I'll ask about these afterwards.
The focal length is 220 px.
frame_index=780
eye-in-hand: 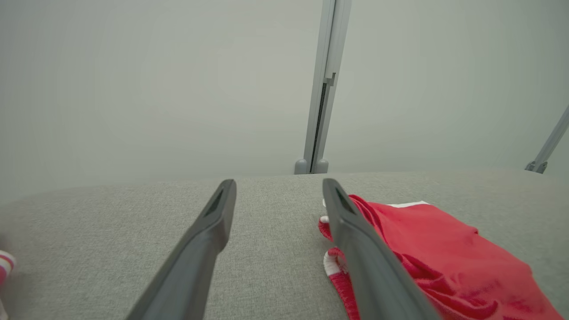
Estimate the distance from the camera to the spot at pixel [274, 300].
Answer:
around 6.9in
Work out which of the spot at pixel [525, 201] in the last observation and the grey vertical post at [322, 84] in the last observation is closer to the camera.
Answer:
the spot at pixel [525, 201] in the last observation
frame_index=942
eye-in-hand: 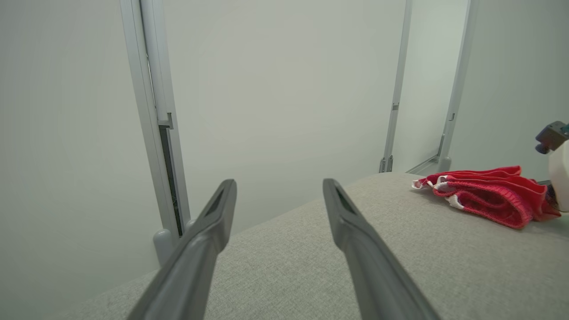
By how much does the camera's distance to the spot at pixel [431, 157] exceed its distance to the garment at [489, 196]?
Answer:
around 52.9in
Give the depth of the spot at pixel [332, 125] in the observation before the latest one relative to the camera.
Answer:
around 26.6in
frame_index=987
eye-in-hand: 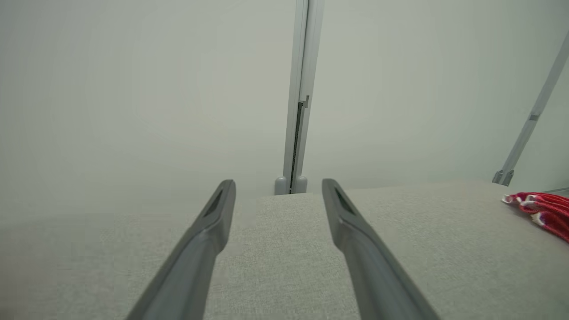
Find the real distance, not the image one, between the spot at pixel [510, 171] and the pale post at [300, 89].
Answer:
around 42.5in
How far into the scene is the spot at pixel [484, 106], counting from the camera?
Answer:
around 31.1in
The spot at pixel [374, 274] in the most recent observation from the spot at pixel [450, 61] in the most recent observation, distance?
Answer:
around 34.9in
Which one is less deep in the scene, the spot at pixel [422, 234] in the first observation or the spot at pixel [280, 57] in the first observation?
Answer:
the spot at pixel [422, 234] in the first observation
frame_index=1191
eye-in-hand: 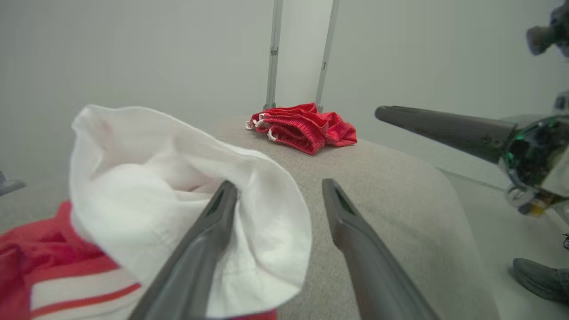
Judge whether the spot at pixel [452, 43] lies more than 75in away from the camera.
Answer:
no
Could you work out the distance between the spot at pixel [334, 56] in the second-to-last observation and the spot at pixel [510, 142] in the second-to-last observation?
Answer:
around 36.4in
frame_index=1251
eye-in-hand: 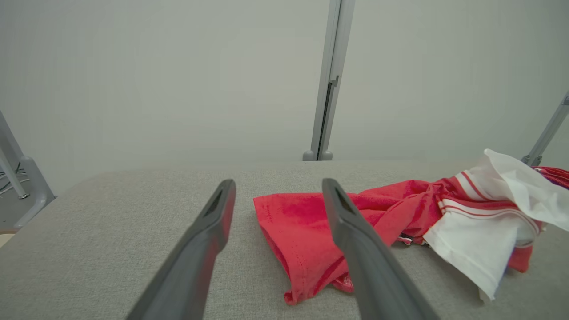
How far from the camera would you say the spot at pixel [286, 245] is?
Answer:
around 8.0in
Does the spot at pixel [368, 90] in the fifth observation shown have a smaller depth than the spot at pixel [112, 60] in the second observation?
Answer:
no
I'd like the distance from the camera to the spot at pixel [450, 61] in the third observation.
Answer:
around 26.8in
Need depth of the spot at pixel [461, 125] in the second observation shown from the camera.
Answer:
around 39.1in
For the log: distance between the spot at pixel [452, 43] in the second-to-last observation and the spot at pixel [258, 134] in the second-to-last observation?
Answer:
around 37.0in
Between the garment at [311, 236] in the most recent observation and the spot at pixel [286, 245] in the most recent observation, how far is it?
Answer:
around 1.3in
